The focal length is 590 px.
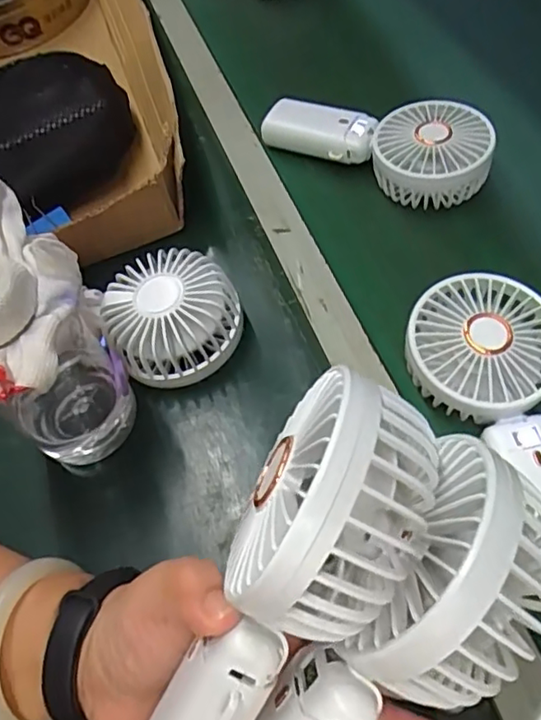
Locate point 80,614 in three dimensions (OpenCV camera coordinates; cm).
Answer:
(-8.3, 11.1, 26.7)

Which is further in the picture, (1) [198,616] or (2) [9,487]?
(2) [9,487]

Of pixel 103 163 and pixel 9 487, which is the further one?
pixel 103 163

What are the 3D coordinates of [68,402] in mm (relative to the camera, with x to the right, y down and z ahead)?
(-122, 25, 362)

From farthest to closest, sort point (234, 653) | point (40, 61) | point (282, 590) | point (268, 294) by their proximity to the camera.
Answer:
point (40, 61) > point (268, 294) > point (234, 653) > point (282, 590)

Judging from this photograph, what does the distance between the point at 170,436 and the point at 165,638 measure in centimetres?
15.0

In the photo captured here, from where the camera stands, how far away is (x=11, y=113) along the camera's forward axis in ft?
1.456

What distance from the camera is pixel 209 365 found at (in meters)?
0.371

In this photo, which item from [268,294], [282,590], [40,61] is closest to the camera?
[282,590]

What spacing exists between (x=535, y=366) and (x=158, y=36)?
490mm

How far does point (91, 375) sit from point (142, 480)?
0.234 ft

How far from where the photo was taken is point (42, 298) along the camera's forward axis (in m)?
0.269

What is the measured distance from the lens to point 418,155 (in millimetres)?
431

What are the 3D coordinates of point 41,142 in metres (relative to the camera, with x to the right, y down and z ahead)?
(-0.173, -0.165, 0.438)

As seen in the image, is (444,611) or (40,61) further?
(40,61)

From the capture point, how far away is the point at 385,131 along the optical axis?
0.448 metres

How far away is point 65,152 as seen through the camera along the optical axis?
1.435ft

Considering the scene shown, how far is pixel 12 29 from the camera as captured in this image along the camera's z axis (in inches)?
21.32

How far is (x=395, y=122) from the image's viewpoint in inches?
17.64

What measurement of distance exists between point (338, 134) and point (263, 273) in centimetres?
13.5

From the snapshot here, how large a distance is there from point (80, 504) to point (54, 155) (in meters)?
0.253

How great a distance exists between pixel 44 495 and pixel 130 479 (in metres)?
0.053

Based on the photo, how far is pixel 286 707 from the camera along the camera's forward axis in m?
0.222
